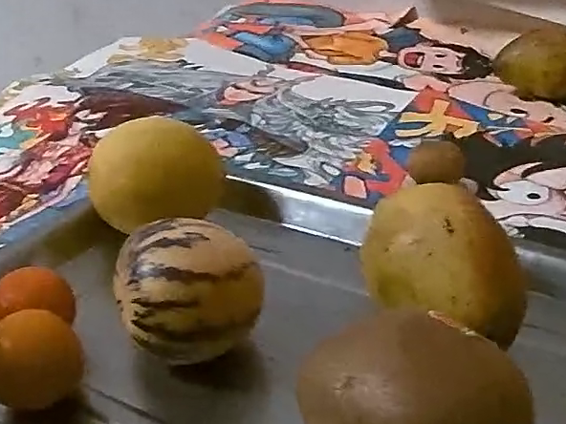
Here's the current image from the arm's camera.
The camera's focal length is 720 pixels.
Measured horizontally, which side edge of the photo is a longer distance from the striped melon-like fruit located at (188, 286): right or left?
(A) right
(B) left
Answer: A
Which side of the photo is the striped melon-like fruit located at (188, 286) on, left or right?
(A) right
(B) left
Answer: B
